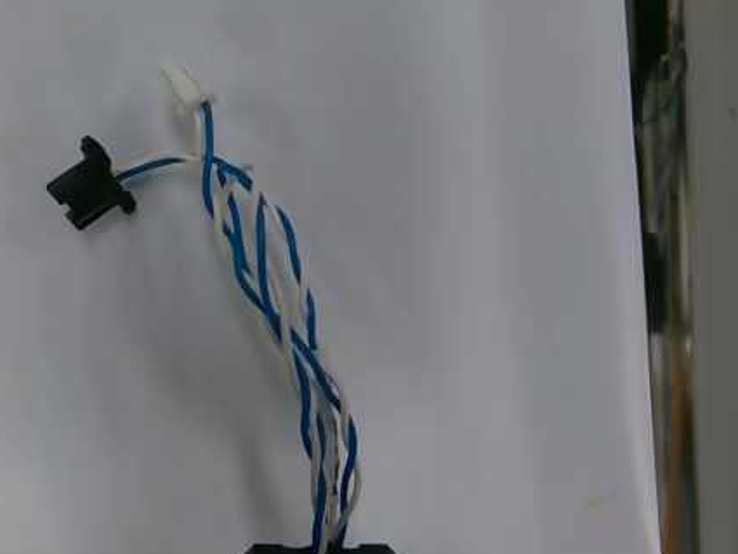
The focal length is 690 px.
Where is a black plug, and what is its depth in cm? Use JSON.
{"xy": [91, 184], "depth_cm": 11.3}
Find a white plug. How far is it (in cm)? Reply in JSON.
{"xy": [183, 89], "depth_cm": 11.1}
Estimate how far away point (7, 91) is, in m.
0.109
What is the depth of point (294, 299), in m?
0.120
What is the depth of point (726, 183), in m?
0.107
